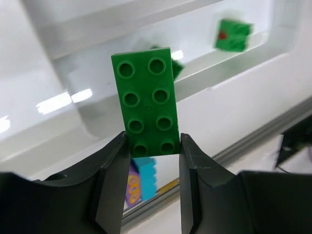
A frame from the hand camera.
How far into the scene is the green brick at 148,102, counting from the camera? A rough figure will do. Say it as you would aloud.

one hundred twenty-two millimetres

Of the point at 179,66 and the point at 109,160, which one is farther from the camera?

the point at 179,66

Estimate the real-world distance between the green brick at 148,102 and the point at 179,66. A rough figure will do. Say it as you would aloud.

one hundred six millimetres

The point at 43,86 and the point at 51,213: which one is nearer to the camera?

the point at 51,213

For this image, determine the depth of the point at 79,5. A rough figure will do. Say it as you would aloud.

one hundred seventy-two millimetres

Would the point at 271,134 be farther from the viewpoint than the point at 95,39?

yes

